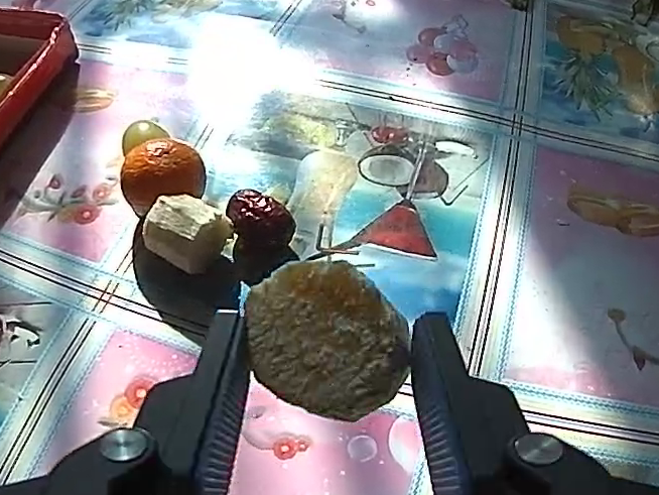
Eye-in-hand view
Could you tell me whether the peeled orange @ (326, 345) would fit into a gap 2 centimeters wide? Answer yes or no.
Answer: no
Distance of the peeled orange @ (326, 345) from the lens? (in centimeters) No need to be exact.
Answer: 11 centimeters from the camera.
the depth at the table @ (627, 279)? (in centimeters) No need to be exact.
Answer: Looks like 24 centimeters.
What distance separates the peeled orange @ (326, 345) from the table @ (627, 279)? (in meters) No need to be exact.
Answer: roughly 0.18 meters
